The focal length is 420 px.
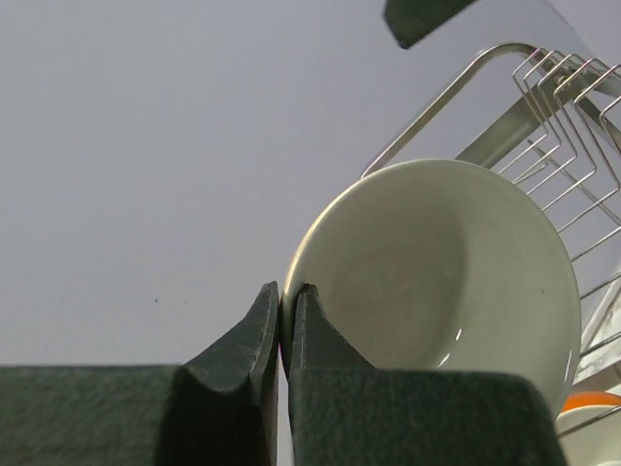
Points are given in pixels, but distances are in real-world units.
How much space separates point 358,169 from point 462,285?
0.360 meters

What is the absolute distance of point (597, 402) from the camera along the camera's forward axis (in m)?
0.374

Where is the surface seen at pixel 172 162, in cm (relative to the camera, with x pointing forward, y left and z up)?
(47.6, 15.6, 8.0)

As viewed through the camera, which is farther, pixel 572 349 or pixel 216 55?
pixel 216 55

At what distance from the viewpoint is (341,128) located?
20.72 inches

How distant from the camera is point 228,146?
49.3 cm

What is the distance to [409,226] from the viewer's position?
17.1cm

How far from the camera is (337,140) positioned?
0.524 meters

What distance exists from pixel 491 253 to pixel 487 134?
0.216 m

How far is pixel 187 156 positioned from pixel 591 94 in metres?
0.391

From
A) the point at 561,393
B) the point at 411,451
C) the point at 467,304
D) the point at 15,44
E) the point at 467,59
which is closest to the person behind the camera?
the point at 411,451

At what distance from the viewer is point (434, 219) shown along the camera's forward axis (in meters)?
0.170

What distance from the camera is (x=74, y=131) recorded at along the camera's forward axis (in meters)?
0.450

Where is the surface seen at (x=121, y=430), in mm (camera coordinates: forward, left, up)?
(31, 14, -15)

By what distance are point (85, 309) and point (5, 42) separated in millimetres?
289

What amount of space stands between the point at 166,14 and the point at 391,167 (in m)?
0.448

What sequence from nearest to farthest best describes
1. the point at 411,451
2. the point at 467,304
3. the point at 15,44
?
the point at 411,451 → the point at 467,304 → the point at 15,44

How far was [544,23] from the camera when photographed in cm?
59.8

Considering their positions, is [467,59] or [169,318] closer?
[169,318]

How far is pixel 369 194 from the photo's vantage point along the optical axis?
0.149 metres

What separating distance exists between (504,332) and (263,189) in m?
0.366

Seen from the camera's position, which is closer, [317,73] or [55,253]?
[55,253]

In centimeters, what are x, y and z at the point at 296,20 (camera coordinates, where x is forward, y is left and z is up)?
(51.9, 1.8, 26.1)
